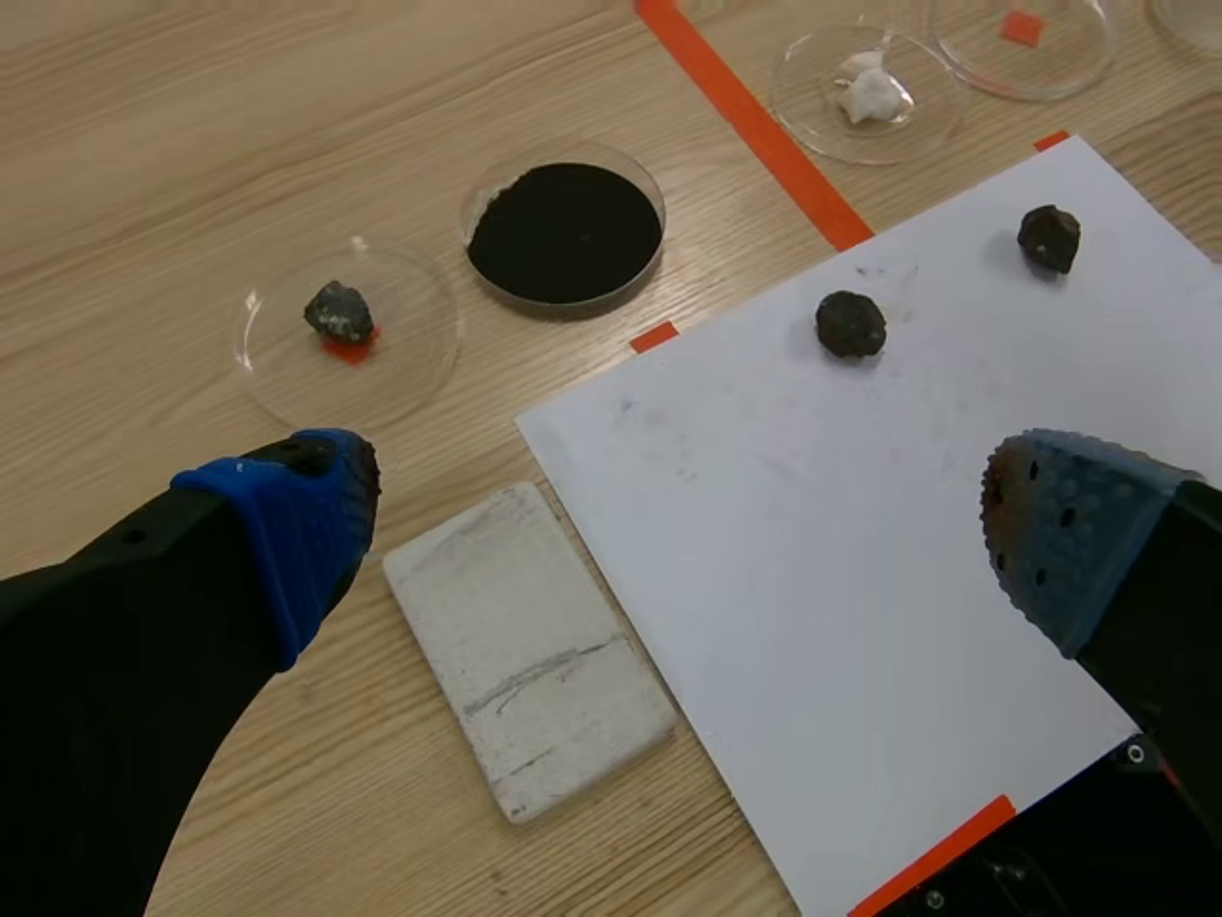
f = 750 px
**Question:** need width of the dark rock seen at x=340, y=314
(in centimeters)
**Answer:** 2.6

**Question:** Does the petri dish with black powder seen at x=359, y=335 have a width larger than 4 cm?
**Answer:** Yes

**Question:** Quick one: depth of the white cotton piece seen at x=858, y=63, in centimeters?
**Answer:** 35.3

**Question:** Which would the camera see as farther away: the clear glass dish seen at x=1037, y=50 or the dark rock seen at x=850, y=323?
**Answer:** clear glass dish

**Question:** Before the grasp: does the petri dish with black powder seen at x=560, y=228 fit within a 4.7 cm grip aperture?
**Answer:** No

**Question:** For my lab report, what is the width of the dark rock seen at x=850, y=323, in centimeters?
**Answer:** 2.5

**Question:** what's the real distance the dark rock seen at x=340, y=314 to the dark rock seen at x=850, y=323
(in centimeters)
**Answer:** 20.1

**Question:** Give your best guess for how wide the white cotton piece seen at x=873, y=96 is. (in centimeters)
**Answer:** 2.6

